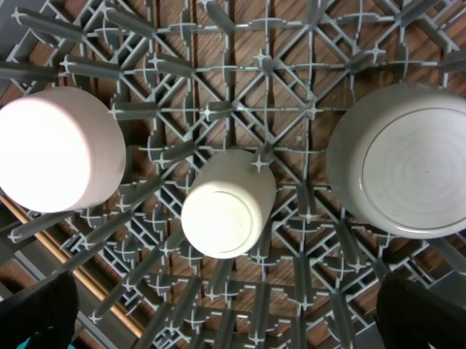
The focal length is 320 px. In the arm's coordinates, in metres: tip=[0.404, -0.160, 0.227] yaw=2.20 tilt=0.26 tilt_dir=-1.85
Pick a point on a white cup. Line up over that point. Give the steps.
White cup: pixel (55, 137)
Where the gripper would land: (259, 179)
Error right in the image ≈ -0.164 m
Error up in the image ≈ 0.028 m
Image right, in the arm's axes = (cos(yaw), sin(yaw)) = (cos(2.20), sin(2.20)) = (-0.589, 0.808)
Image up, in the arm's axes = (-sin(yaw), cos(yaw)) = (-0.808, -0.589)
Move = error right · image right + error up · image up = -0.164 · (-0.589, 0.808) + 0.028 · (-0.808, -0.589) = (0.074, -0.149) m
New position = tip + move = (0.404, -0.160) + (0.074, -0.149) = (0.478, -0.309) m
Distance to move = √(0.074² + (-0.149)²) = 0.166 m
Lined up before moving (within 0.02 m)? 0.166 ≥ 0.02, so no
